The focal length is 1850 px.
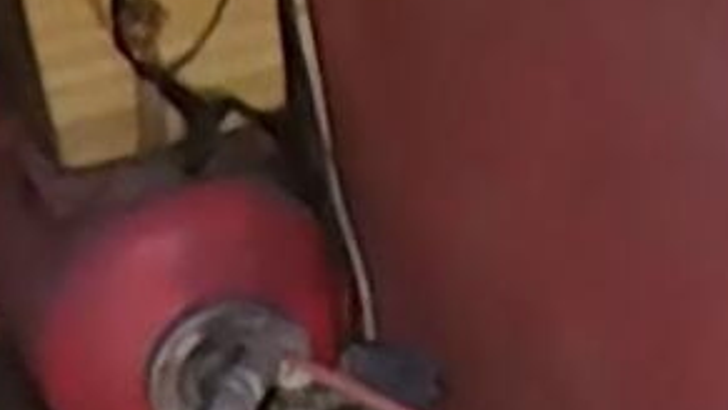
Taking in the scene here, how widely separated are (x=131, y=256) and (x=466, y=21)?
0.469 m

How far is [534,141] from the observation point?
1320mm

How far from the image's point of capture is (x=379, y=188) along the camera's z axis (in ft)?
5.655

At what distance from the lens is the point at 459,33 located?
56.34 inches

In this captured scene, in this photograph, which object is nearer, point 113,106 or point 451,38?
point 451,38

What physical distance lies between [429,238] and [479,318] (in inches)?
4.71

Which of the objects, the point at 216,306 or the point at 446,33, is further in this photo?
the point at 216,306

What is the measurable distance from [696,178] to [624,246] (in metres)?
0.121

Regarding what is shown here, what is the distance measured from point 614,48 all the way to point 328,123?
674mm

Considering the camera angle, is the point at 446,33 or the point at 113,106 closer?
the point at 446,33

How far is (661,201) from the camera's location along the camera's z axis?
1.102 meters

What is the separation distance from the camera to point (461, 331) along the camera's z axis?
1.584m

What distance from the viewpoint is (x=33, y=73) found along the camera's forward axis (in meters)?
1.693

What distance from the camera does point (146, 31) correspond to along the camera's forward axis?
66.52 inches

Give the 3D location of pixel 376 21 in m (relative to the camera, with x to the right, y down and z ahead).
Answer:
(0.011, -0.160, 1.617)

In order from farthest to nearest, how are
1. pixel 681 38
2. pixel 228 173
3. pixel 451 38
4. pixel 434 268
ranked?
pixel 228 173 > pixel 434 268 > pixel 451 38 > pixel 681 38

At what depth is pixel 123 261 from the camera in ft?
5.650

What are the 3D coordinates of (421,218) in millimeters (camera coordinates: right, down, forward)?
(50, 12, 1618)

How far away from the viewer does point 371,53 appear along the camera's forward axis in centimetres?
165.9

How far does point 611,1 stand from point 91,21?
24.26 inches

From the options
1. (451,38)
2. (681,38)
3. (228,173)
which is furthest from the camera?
(228,173)

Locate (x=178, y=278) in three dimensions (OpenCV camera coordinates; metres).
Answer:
(-0.173, 0.069, 1.724)

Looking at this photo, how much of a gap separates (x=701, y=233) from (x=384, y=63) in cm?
63.2
